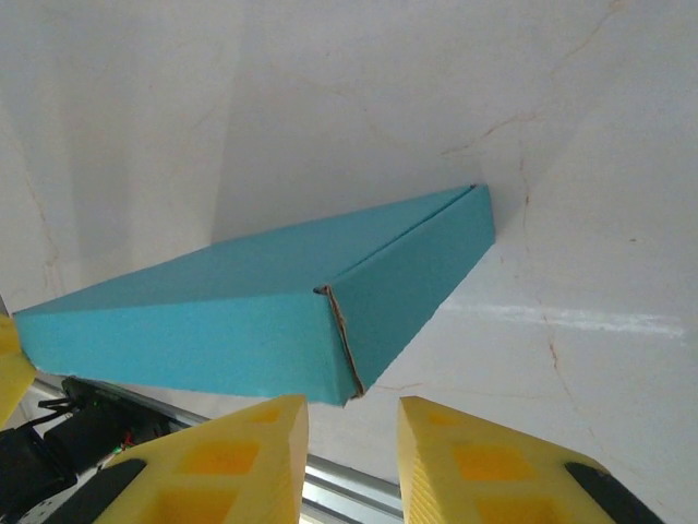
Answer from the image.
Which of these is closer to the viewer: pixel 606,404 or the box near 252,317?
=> box near 252,317
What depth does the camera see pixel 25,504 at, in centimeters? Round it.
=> 38
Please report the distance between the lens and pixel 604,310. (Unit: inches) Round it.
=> 7
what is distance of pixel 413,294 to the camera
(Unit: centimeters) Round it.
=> 13
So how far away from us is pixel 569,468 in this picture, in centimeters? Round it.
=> 6
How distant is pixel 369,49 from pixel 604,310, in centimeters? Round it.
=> 16
